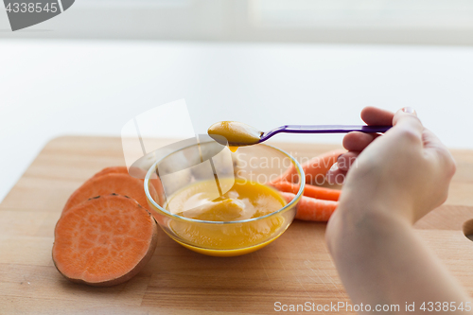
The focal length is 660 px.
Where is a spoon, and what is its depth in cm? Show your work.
Position in the image: (258, 136)
Edges: (209, 134), (389, 127)
Apparent size = √((389 - 209)² + (134 - 127)²) = 180 px
True size ≈ 12.1 cm
Distance from the camera = focal length × true size / apparent size = 660 × 12.1 / 180 = 44.4 cm
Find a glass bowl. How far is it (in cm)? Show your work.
Position in the image: (226, 168)
Edges: (145, 191), (300, 197)
Apparent size = √((300 - 145)² + (197 - 191)²) = 155 px
True size ≈ 10.7 cm
Distance from the camera = focal length × true size / apparent size = 660 × 10.7 / 155 = 45.6 cm
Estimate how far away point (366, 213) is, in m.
0.33
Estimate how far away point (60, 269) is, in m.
0.42
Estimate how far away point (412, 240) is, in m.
0.33
